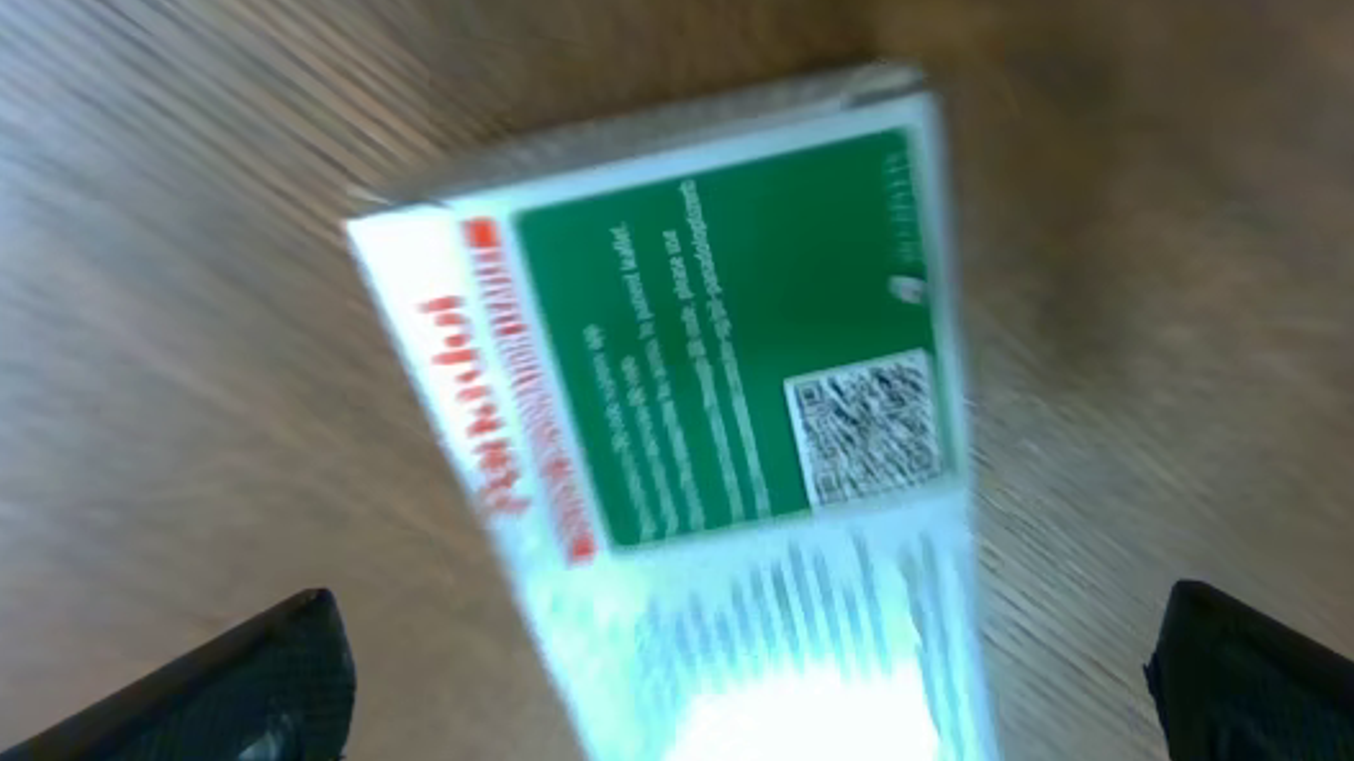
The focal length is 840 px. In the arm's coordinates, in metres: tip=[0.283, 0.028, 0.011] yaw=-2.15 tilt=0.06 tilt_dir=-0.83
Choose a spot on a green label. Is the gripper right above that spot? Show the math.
Green label: at (733, 278)
Going straight down, the gripper lands at: (753, 632)
Gap right in the image ≈ -0.002 m
Gap up in the image ≈ 0.044 m
Image right, in the arm's axes = (cos(yaw), sin(yaw)) = (cos(-2.15), sin(-2.15)) = (-0.547, -0.837)
Image up, in the arm's axes = (-sin(yaw), cos(yaw)) = (0.837, -0.547)
Move = gap right * image right + gap up * image up = -0.002 * (-0.547, -0.837) + 0.044 * (0.837, -0.547) = (0.038, -0.022) m
Target = tip + move = (0.283, 0.028) + (0.038, -0.022) = (0.321, 0.006) m
Distance to move = sqrt(0.038^2 + (-0.022)^2) = 0.044 m
Lined up (within 0.02 m)? 0.044 >= 0.02, so no
